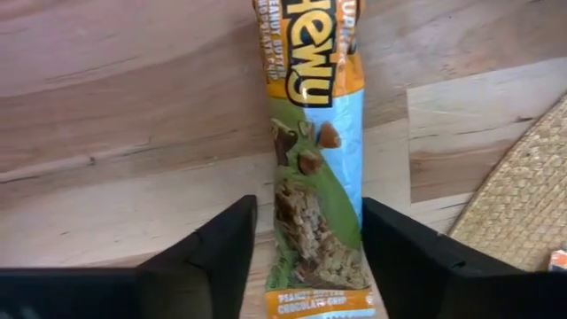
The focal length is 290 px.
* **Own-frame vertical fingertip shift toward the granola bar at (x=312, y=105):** Up
